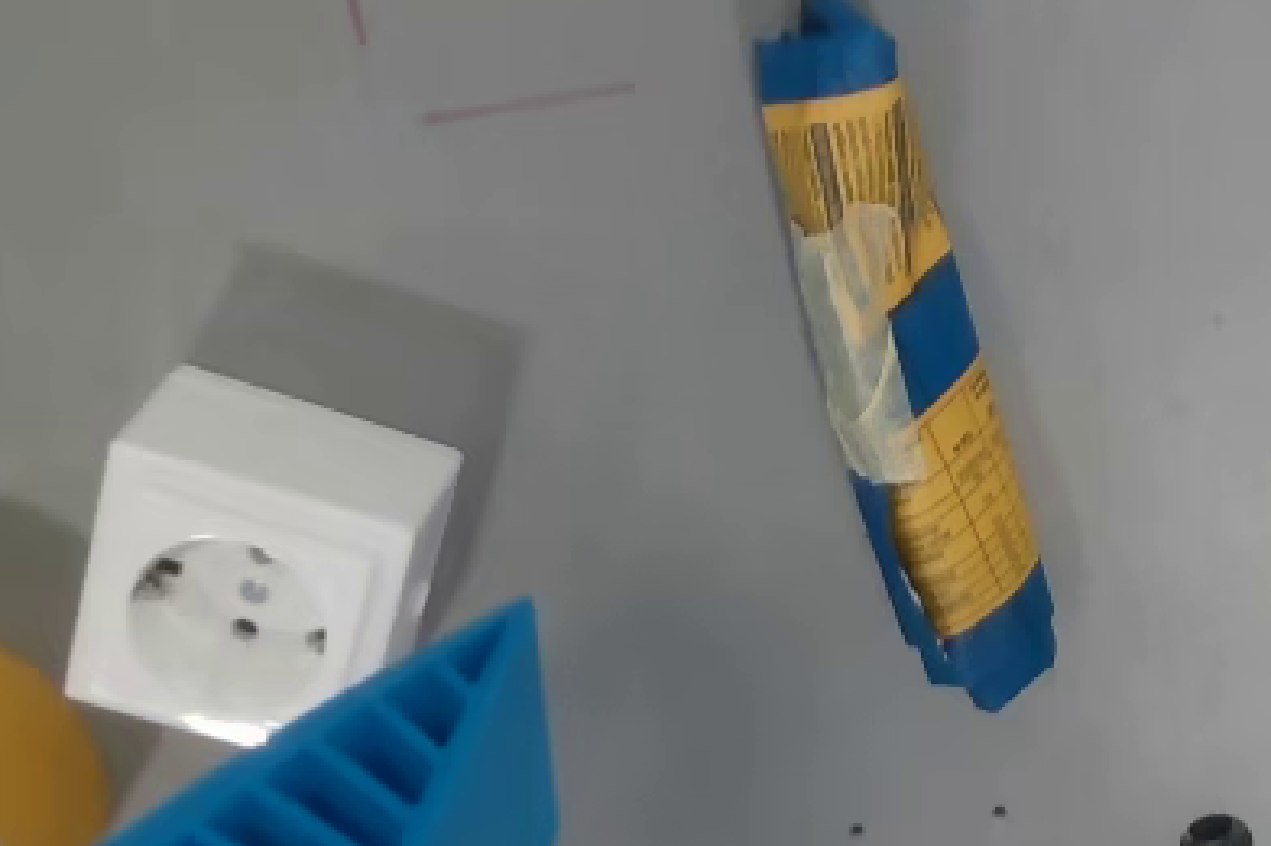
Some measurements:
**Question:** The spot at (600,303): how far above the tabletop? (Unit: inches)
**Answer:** Its height is 0 in.

